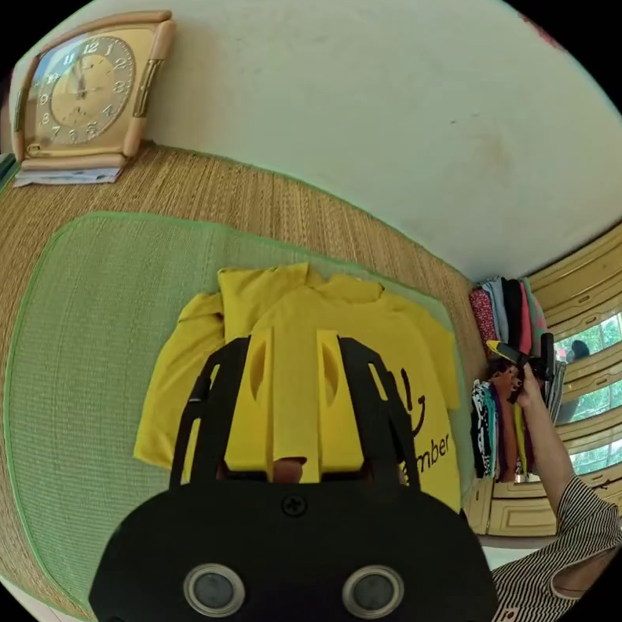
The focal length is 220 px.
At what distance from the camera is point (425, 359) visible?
0.660 metres

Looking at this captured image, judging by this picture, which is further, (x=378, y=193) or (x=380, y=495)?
(x=378, y=193)

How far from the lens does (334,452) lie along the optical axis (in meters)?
0.060

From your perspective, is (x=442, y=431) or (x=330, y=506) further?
(x=442, y=431)

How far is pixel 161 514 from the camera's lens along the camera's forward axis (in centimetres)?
3.2

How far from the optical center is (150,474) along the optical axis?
22.0 centimetres

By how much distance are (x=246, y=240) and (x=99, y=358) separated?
38.1 centimetres

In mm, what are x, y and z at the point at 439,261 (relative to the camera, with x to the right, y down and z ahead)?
(698, -280, 1094)

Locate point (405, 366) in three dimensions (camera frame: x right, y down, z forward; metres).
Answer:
(0.273, 0.152, 0.591)

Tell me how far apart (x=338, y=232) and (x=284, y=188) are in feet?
0.713

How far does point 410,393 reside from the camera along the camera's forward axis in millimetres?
559

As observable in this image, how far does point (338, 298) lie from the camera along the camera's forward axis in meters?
0.549

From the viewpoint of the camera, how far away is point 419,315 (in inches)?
28.97

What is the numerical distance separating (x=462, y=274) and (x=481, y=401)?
0.848 m

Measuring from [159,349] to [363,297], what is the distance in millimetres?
494

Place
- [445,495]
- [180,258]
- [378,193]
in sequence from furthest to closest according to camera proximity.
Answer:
1. [378,193]
2. [445,495]
3. [180,258]

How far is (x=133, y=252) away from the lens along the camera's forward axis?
1.112ft

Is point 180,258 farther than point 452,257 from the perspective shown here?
No

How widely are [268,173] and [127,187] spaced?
41.6 centimetres

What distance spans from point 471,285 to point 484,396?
0.843 m

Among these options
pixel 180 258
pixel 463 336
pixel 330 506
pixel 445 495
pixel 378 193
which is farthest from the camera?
pixel 463 336

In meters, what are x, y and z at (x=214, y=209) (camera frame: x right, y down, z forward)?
(-0.225, -0.249, 0.473)

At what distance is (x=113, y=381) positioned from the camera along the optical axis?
9.77 inches
